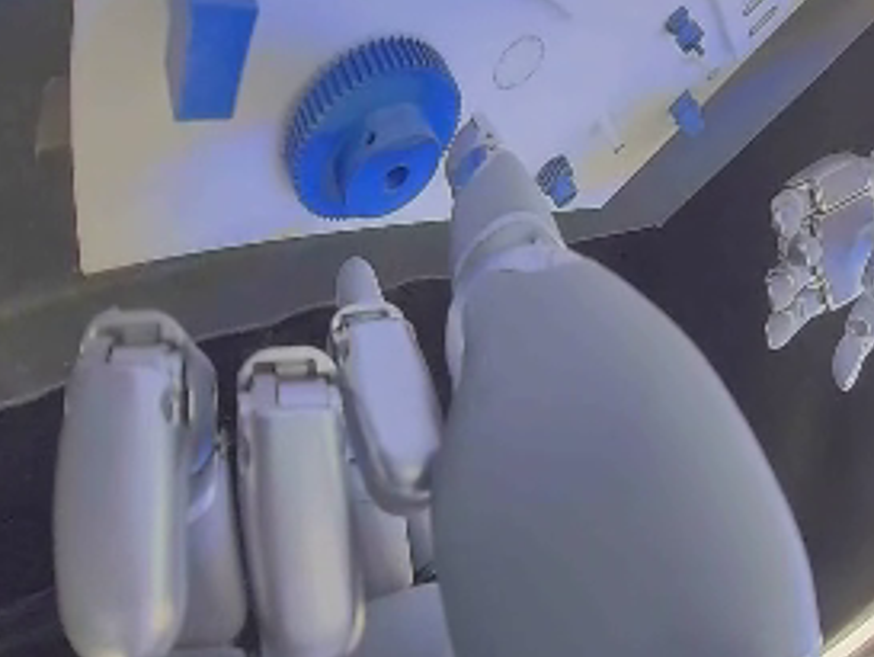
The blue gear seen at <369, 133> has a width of 0.045 meters.
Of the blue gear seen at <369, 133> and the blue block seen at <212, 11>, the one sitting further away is the blue gear.
